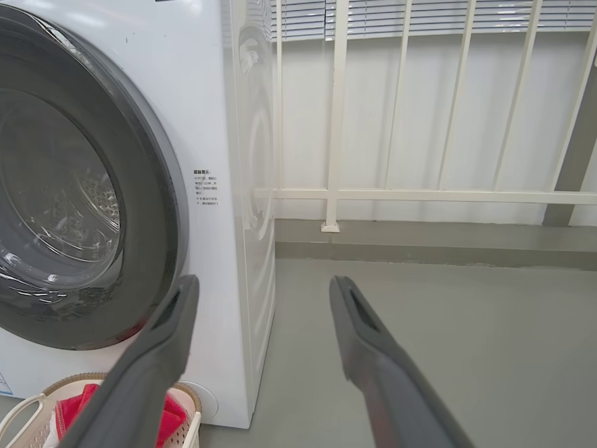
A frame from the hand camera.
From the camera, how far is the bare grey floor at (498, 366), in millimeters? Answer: 758
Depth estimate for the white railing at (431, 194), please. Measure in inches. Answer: 50.5
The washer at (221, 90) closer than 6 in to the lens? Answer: No.
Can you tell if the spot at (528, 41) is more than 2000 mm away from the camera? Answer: No.
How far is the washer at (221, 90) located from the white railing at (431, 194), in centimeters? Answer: 107.2
